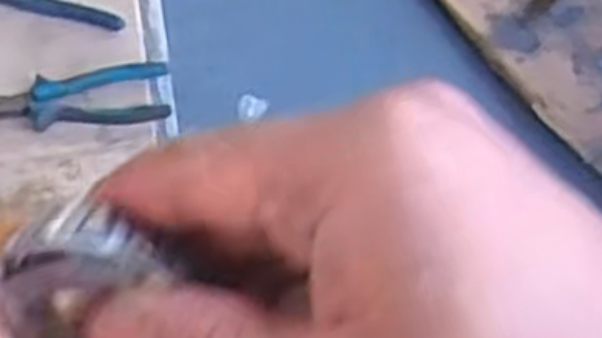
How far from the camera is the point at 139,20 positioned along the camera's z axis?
0.927 m

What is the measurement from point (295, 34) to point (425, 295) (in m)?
0.763

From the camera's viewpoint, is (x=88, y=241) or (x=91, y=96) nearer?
(x=88, y=241)

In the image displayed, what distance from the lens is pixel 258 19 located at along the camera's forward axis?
0.940m

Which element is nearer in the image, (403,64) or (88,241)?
(88,241)

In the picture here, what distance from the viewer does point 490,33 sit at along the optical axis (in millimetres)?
896

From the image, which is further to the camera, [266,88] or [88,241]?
[266,88]

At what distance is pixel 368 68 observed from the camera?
91.5 cm

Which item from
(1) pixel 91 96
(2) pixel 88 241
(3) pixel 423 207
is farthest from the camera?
(1) pixel 91 96

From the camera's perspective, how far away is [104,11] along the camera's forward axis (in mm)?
907

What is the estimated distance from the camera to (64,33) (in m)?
0.897

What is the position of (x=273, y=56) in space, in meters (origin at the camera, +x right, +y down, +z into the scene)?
(-0.023, -0.094, 0.926)

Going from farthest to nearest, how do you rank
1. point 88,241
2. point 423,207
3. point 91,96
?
point 91,96 → point 88,241 → point 423,207

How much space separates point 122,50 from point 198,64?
0.208ft

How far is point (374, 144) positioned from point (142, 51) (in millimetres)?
739

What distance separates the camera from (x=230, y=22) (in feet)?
3.081

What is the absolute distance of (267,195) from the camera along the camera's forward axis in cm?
20.6

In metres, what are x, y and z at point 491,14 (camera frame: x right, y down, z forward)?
(0.156, -0.126, 0.907)

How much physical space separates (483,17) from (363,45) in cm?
10.1

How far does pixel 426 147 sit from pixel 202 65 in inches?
29.12

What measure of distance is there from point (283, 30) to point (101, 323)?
0.730 m

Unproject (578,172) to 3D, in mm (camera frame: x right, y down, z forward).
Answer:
(214, 2, 853)

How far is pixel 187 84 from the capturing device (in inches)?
35.89
